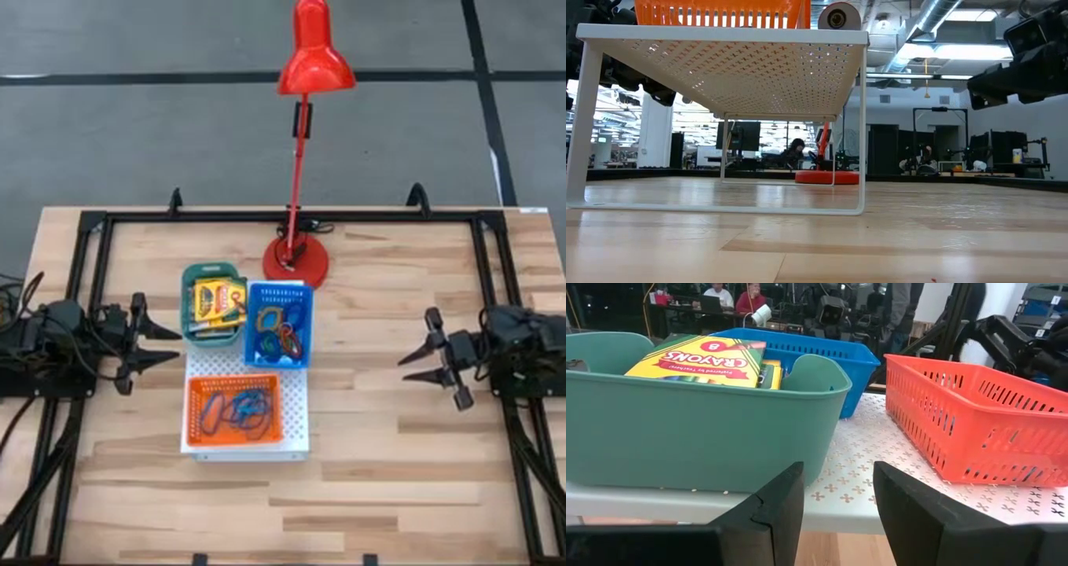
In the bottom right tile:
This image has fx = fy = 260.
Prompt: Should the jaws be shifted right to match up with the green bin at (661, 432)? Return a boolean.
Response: False

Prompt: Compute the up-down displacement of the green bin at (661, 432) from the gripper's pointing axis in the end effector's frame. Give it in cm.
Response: Up by 1.0cm

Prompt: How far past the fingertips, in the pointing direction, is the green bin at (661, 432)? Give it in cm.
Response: Approx. 2.0cm

